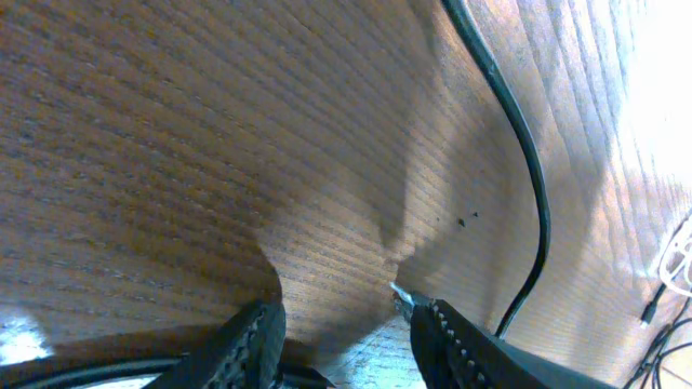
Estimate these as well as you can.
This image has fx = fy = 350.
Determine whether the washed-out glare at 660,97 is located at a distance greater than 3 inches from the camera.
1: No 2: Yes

2: Yes

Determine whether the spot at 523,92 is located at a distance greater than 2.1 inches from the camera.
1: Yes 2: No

1: Yes

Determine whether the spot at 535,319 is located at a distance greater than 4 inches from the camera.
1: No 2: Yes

2: Yes

